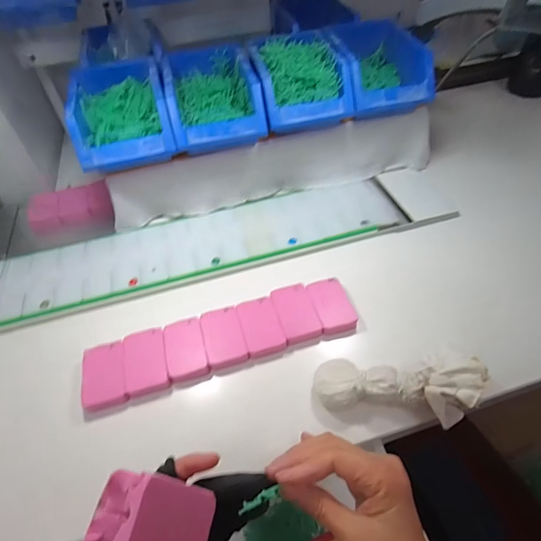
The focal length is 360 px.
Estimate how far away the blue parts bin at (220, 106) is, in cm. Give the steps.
Endpoints: (202, 48), (222, 149)
Real span ≈ 15.0 cm
Apparent span = √((222 - 202)² + (149 - 48)²) = 103 px
Depth = focal length × real span / apparent span = 360 × 15.0 / 103 = 52.4 cm
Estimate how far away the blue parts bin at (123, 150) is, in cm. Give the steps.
Endpoints: (104, 65), (128, 168)
Real span ≈ 14.9 cm
Apparent span = √((128 - 104)² + (168 - 65)²) = 106 px
Depth = focal length × real span / apparent span = 360 × 14.9 / 106 = 50.6 cm
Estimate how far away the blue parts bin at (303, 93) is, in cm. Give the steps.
Endpoints: (289, 34), (314, 128)
Real span ≈ 14.7 cm
Apparent span = √((314 - 289)² + (128 - 34)²) = 97 px
Depth = focal length × real span / apparent span = 360 × 14.7 / 97 = 54.6 cm
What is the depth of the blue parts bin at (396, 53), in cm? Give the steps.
Endpoints: (326, 30), (433, 98)
Real span ≈ 19.5 cm
Apparent span = √((433 - 326)² + (98 - 30)²) = 127 px
Depth = focal length × real span / apparent span = 360 × 19.5 / 127 = 55.3 cm
